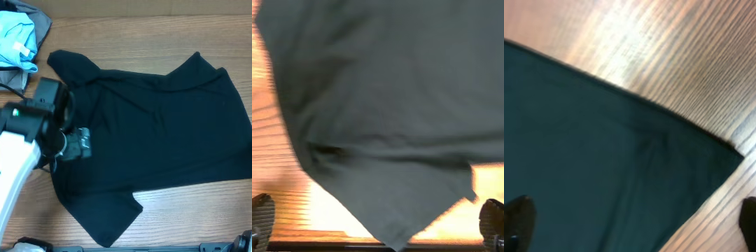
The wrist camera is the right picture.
**Question:** Must the jaws be moved left so they line up with the shirt seen at x=541, y=140?
**Answer:** Yes

**Question:** Along the gripper's forward direction, how far do the fingertips have left to the shirt seen at x=541, y=140? Answer in mm. No need to be exact. Tell me briefly.
**Answer:** Roughly 150 millimeters.

